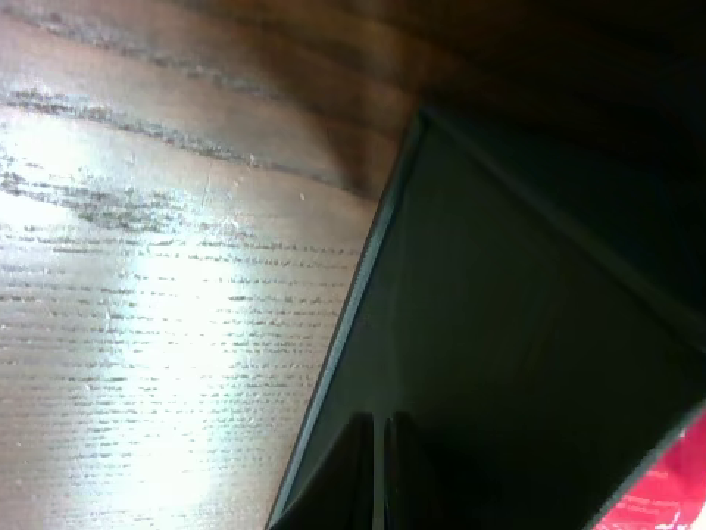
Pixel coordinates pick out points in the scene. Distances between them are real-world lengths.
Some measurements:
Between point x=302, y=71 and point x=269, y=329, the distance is 7 cm.
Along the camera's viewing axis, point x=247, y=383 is 14 cm out.
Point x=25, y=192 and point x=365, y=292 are 8 cm apart.
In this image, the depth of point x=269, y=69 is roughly 10 cm.
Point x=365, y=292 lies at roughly 13 cm from the camera.
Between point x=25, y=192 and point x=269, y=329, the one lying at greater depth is point x=269, y=329.
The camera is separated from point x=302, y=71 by 10 cm.
